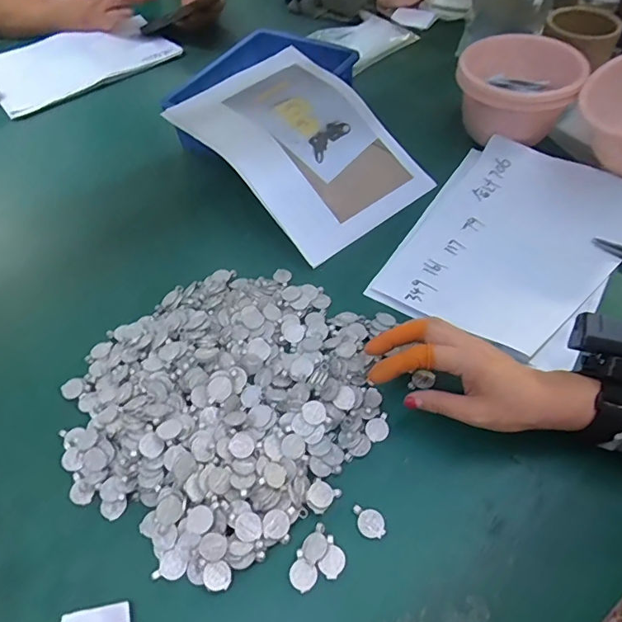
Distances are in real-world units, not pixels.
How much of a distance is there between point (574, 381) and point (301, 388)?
0.22 m

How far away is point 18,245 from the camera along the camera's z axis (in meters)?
0.60

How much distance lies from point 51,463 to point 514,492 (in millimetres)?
387

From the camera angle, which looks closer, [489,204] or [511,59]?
[489,204]

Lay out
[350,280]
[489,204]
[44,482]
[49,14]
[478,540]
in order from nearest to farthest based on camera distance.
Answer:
[478,540]
[44,482]
[350,280]
[489,204]
[49,14]

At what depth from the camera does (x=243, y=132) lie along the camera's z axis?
57.7cm

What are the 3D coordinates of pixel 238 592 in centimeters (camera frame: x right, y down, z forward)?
(-5.2, 20.3, 35.0)

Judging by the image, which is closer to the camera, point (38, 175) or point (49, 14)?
point (38, 175)

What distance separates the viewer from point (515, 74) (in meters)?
0.67

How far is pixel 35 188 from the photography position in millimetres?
694

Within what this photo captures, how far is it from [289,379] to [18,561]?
25.1 cm

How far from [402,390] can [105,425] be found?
0.26m

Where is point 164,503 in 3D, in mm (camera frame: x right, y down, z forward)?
(-113, 148, 373)

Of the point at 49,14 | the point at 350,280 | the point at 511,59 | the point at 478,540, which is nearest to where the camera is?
the point at 478,540

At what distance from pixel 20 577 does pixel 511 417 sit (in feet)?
1.27

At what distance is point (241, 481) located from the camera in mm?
377

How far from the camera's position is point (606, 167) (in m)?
0.59

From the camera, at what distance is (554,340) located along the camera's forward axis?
46.6 cm

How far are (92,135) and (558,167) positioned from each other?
2.177 ft

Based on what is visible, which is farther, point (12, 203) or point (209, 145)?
point (12, 203)

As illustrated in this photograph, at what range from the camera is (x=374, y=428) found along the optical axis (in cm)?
41.8

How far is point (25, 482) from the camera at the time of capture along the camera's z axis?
408mm

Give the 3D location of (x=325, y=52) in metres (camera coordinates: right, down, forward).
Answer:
(0.022, -0.390, 0.723)
